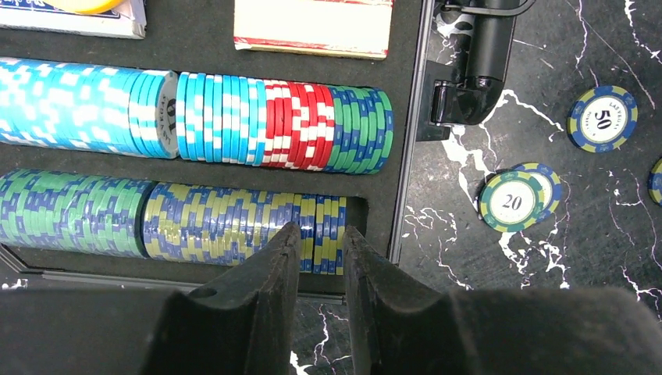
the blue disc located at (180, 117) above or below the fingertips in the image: above
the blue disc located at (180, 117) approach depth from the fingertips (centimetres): 3
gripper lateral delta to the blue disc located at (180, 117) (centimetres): left by 6
